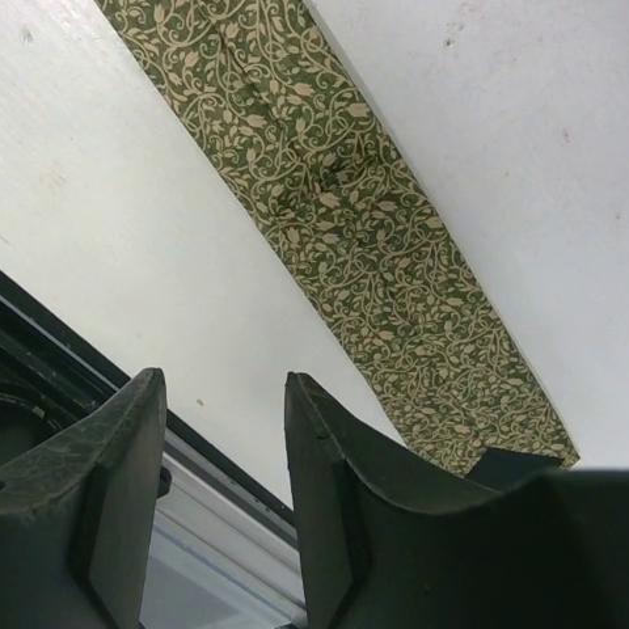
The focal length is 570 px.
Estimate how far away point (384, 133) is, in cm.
21.5
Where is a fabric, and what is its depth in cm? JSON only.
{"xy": [236, 58], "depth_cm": 20.4}
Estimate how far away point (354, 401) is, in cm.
30.5
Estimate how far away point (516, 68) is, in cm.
19.9
